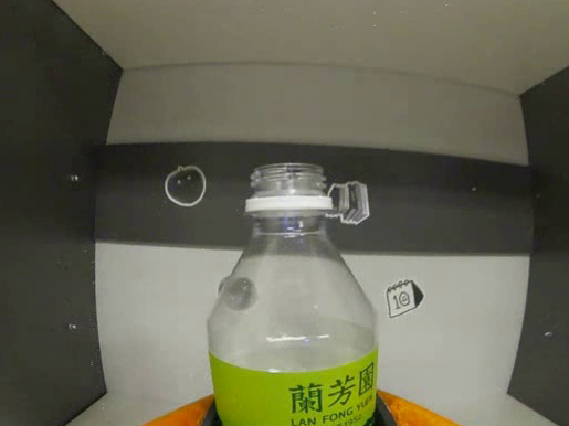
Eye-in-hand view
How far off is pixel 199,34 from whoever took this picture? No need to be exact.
286 mm
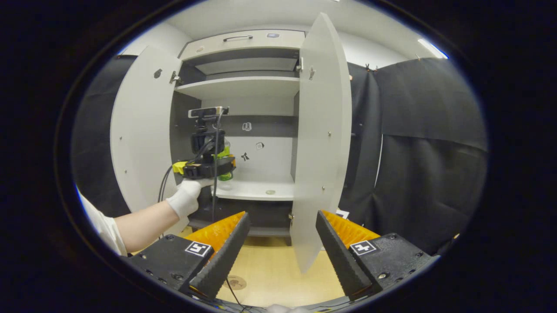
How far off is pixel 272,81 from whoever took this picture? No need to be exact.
168 mm
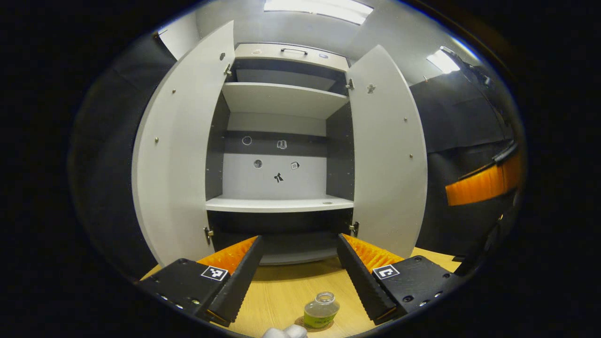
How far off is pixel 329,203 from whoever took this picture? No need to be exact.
462 mm
